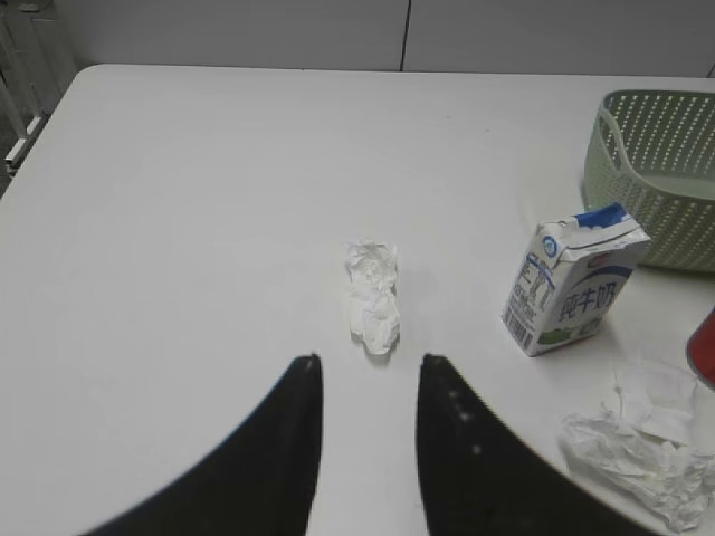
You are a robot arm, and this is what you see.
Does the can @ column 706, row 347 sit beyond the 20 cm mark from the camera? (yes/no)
Yes
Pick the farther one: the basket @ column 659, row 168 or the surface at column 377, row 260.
The basket @ column 659, row 168
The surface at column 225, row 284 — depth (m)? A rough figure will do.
Approximately 0.42 m
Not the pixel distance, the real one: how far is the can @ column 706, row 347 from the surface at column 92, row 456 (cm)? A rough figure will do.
Approximately 40 cm
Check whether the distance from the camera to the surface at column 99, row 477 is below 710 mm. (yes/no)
Yes
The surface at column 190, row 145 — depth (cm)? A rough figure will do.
Approximately 54 cm
